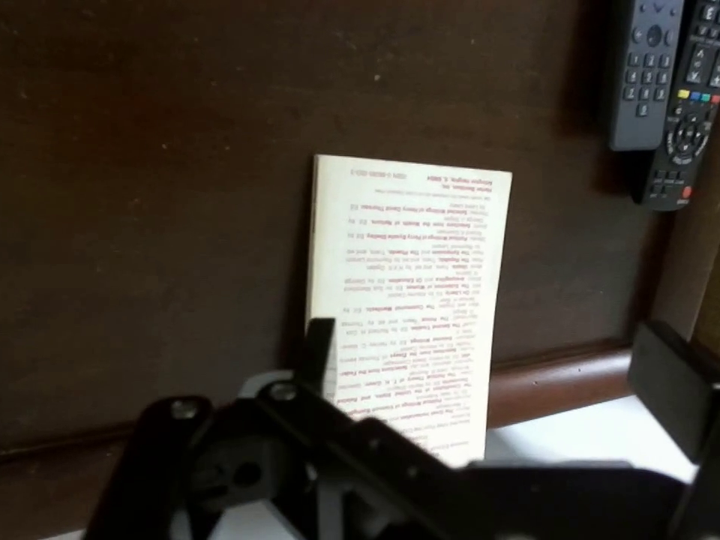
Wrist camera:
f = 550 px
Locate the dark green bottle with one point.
I can't tell, because I don't see any dark green bottle.
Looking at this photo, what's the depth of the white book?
31.9 centimetres
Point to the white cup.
This photo doesn't show any white cup.
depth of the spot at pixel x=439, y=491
7.9 centimetres
